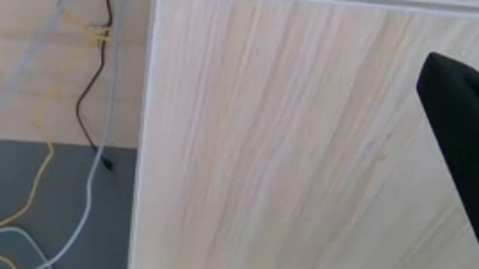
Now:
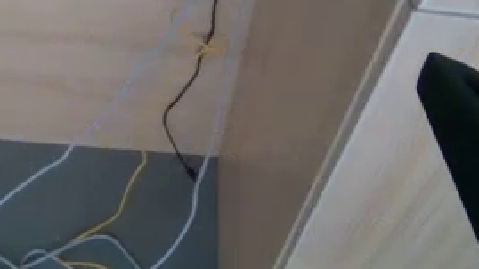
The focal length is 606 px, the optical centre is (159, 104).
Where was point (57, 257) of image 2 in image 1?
out of view
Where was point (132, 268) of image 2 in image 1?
[39, 259]
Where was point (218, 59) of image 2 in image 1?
[122, 49]
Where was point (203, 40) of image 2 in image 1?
[103, 29]
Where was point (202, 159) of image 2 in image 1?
[120, 151]
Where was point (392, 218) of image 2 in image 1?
[217, 199]
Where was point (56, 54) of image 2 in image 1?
out of view
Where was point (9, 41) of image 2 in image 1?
out of view
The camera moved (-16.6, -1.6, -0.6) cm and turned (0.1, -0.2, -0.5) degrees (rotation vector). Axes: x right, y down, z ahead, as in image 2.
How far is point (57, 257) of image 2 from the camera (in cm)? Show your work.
Match in image 1: out of view, so can't triangulate
Estimated depth ≈ 111.8 cm
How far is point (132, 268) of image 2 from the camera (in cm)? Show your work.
Match in image 1: (39, 259)
Lens distortion: small
Corrected for the turn = (39, 259) rotated by (-0.1, 0.2, 0.5) degrees = (40, 259)
Disparity in x = 40 - 132 = -92 px
Pixels from centre = 40 - 159 = -119 px
Depth = (focal length * move right - pixels from centre * move ahead) / disparity = (606 * (-16.6) - (-119) * (-0.6)) / (-92) = (-10059.6 - 71.4) / (-92) = -10131 / (-92) = 110.1 cm
